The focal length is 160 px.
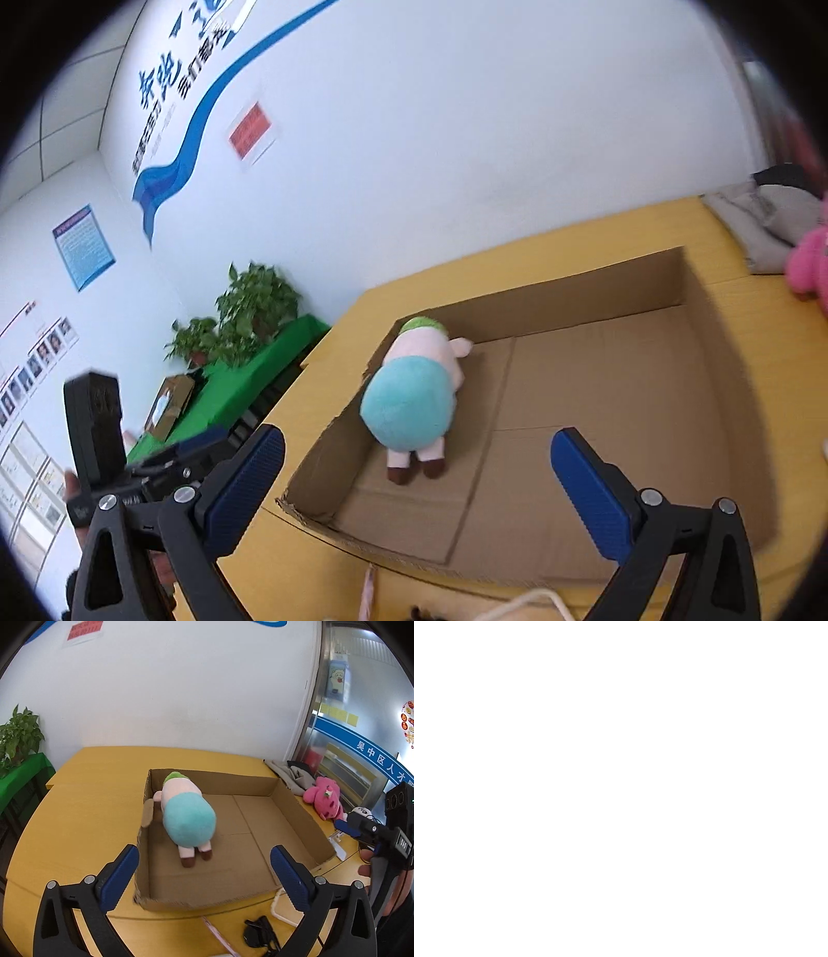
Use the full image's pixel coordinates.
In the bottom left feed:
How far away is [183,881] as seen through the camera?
0.847ft

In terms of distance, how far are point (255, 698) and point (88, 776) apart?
34.55 inches

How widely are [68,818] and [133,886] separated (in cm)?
25.8

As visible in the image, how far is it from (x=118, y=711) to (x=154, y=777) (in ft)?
1.702

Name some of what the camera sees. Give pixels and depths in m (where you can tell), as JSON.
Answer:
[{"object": "plant", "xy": [18, 736]}, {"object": "pink strip", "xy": [219, 936]}, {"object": "small white toy", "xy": [362, 811]}, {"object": "pink plush toy", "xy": [326, 799], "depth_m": 0.492}, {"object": "open cardboard box", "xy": [300, 811], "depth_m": 0.415}, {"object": "white cord", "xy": [278, 908]}]

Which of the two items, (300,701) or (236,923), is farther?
(300,701)

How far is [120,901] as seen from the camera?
7.96 inches

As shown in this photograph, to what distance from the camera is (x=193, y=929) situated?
0.193 meters

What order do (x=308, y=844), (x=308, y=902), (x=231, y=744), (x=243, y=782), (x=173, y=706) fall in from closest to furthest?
(x=308, y=902) → (x=308, y=844) → (x=243, y=782) → (x=173, y=706) → (x=231, y=744)

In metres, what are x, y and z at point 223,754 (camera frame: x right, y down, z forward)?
(0.109, -0.243, 0.846)

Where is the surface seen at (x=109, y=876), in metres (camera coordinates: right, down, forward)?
(-0.050, 0.041, 0.066)

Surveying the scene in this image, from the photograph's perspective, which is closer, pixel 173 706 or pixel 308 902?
pixel 308 902

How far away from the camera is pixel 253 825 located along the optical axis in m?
0.417

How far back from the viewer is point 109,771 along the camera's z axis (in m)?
0.507

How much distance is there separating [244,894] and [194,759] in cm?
60.3

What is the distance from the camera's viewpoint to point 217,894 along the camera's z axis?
0.248 m

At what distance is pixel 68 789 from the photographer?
384 millimetres

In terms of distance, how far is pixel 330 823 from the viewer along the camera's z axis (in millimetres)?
515
